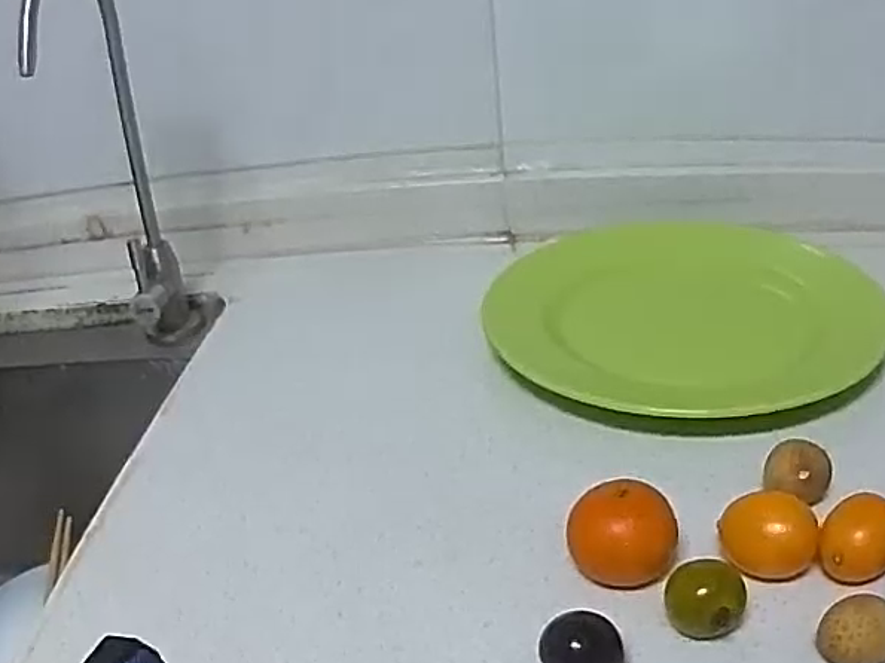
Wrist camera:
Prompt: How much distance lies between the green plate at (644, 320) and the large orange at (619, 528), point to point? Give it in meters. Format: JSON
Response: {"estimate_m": 0.204}

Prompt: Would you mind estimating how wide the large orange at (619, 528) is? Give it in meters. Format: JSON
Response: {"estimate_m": 0.040}

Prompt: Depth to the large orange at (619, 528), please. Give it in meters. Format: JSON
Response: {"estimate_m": 0.321}

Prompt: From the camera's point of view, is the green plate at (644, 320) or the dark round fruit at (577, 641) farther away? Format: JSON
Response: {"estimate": "green plate"}

